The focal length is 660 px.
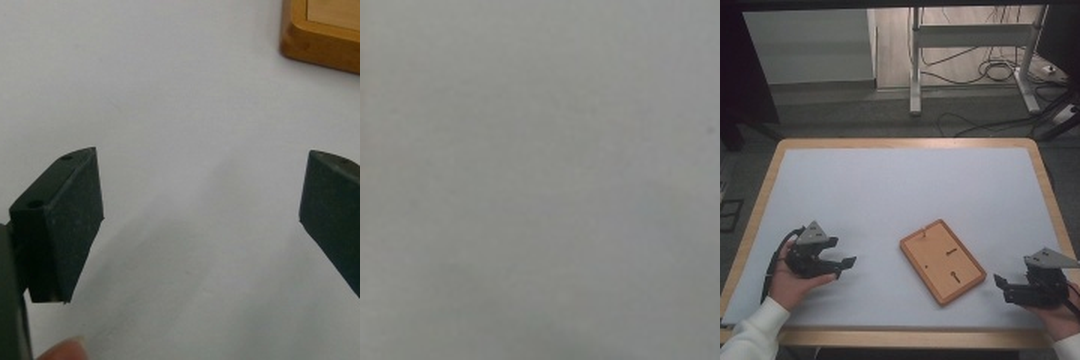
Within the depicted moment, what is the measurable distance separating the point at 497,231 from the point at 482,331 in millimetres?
23

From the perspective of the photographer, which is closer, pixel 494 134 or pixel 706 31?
pixel 494 134

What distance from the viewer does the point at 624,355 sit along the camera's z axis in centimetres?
13.0

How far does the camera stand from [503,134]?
0.157m

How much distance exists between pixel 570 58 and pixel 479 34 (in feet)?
0.081

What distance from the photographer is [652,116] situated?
0.165m

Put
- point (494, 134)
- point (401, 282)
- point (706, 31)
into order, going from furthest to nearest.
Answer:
point (706, 31) > point (494, 134) > point (401, 282)

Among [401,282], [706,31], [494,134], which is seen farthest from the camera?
[706,31]

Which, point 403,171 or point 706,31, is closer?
point 403,171

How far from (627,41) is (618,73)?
0.012m

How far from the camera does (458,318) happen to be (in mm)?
130

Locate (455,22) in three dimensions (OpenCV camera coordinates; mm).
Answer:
(-23, -42, 176)

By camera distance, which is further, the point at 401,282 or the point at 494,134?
the point at 494,134

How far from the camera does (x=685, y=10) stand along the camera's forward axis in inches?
7.40

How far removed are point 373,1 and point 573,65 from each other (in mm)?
58

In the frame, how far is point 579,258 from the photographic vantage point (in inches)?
5.55

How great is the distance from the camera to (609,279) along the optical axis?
139 millimetres

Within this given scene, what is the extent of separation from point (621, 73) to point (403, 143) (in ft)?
0.193

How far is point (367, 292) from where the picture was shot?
0.130 m

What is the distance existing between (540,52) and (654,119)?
0.034 meters

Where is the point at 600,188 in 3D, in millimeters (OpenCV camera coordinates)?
(13, 2, 151)

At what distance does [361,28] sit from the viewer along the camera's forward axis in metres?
0.172

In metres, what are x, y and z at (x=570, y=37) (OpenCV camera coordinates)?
(0.007, -0.037, 0.177)
